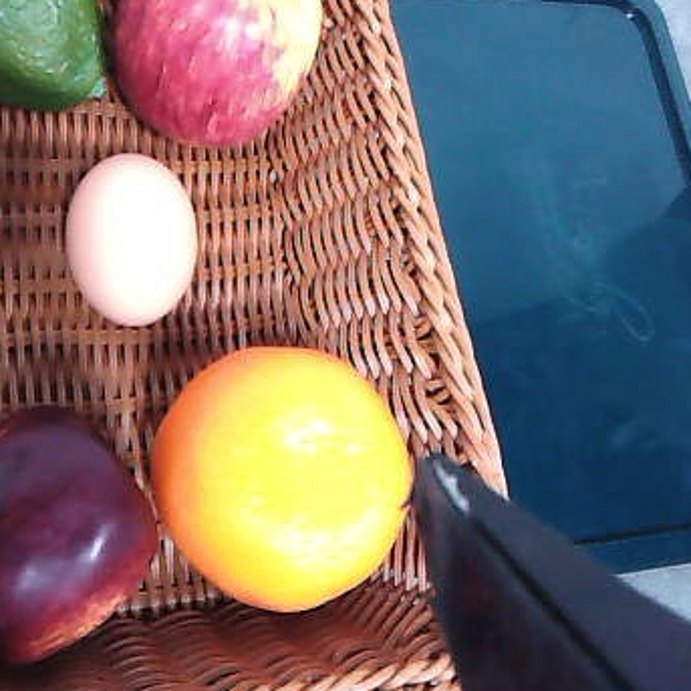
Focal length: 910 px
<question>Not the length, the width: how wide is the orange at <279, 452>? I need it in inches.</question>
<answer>About 3 in, judging by the image.</answer>
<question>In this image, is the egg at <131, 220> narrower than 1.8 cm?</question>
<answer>Nope</answer>
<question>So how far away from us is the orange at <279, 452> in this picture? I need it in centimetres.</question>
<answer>It's roughly 26 cm from the lens.</answer>
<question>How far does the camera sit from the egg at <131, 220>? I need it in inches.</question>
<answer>I'd say 12 in.</answer>
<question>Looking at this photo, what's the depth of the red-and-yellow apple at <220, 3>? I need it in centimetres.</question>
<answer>Its depth is about 29 cm.</answer>
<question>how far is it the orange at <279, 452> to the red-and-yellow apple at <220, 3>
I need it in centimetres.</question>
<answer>Best guess: 14 cm.</answer>
